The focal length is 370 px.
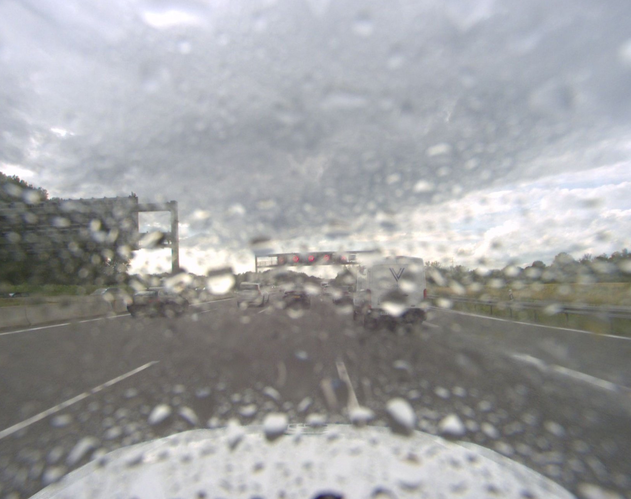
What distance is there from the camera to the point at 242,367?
6735 mm

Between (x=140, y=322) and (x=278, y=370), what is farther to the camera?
(x=140, y=322)

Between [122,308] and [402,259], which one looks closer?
[402,259]

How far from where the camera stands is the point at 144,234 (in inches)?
1427

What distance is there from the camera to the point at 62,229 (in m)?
37.5

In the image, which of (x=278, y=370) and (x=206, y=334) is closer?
(x=278, y=370)

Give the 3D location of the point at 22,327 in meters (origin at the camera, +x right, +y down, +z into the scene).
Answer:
(-11.56, 3.01, 13.79)

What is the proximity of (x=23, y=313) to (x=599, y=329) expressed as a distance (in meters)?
21.5

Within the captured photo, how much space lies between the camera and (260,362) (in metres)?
7.20

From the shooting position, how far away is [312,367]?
6.83 m

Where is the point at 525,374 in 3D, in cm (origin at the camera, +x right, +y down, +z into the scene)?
(350, 208, 636)

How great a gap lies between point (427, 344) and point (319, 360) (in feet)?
11.3

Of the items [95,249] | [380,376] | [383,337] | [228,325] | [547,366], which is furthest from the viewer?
[95,249]

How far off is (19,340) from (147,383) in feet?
25.6

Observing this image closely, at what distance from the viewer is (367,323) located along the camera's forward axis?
11.4m

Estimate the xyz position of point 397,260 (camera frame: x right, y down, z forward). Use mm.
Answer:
(2460, 358, 11740)

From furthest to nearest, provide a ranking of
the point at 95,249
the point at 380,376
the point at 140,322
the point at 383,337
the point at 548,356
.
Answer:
the point at 95,249
the point at 140,322
the point at 383,337
the point at 548,356
the point at 380,376

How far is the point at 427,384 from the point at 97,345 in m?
8.47

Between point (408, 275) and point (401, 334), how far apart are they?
1.78 m

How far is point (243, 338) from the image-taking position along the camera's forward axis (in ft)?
34.7

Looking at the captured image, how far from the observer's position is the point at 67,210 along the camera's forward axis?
3645 cm

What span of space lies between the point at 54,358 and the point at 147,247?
31631 mm

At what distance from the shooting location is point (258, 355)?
26.3 ft
